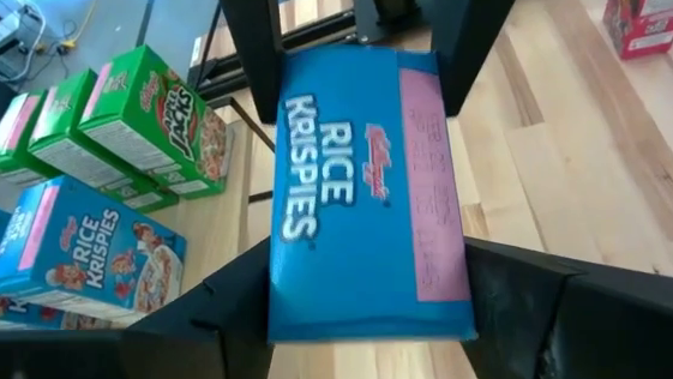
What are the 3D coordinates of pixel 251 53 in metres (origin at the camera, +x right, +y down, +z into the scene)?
(-0.020, -0.032, 0.091)

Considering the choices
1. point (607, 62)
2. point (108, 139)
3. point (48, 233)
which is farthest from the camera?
point (607, 62)

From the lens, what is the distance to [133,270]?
28.0cm

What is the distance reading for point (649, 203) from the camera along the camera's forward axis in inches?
14.27

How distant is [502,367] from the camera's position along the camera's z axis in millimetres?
75

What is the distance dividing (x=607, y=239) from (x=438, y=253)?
358 mm

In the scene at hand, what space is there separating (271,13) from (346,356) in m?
0.372

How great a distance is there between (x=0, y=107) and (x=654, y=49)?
3.676 m

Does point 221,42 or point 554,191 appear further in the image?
point 221,42

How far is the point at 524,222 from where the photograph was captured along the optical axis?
1.291 ft

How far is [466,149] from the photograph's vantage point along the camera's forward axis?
0.455 m

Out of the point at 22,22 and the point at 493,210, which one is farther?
the point at 22,22

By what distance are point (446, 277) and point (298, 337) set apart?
0.033 metres

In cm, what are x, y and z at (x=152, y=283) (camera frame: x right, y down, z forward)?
(-14.2, 7.3, 29.4)

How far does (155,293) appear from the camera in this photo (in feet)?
0.966

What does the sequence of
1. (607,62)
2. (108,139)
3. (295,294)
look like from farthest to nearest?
(607,62)
(108,139)
(295,294)

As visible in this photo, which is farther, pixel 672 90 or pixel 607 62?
pixel 607 62

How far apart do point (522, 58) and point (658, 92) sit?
0.142 m

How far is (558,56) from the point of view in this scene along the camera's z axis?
0.468 meters

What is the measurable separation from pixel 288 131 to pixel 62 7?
14.865 feet

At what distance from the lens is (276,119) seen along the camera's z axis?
0.337 feet

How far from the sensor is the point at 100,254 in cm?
25.7

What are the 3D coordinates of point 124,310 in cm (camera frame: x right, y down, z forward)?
(-15.2, 8.6, 27.1)
